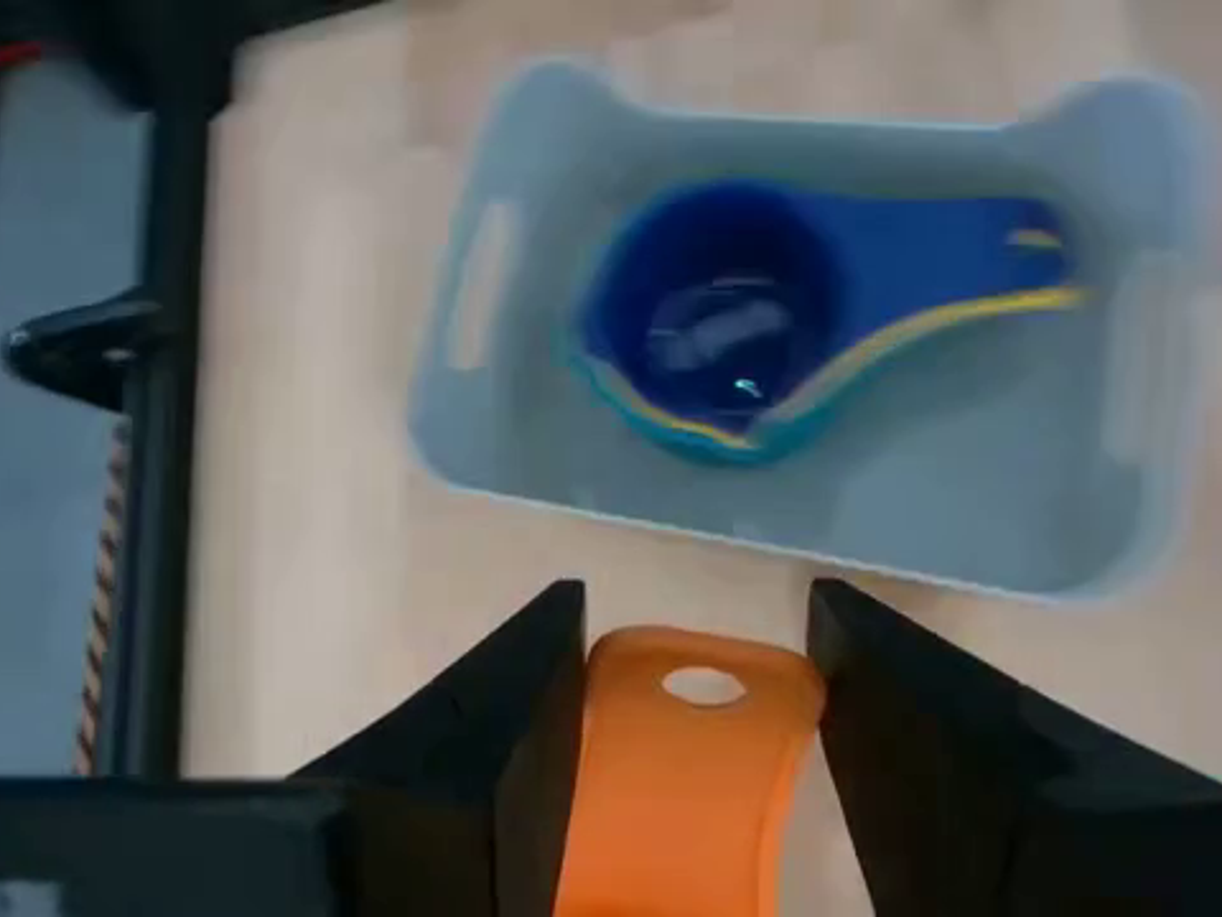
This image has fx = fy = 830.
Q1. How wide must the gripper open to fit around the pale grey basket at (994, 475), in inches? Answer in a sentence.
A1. The span of the pale grey basket at (994, 475) from edge to edge is 5.3 inches.

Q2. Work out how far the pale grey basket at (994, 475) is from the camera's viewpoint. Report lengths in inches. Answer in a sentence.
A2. In camera coordinates, the pale grey basket at (994, 475) has a depth of 10.4 inches.

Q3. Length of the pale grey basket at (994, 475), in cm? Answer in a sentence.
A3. The longest visible dimension of the pale grey basket at (994, 475) is 20.0 centimetres.

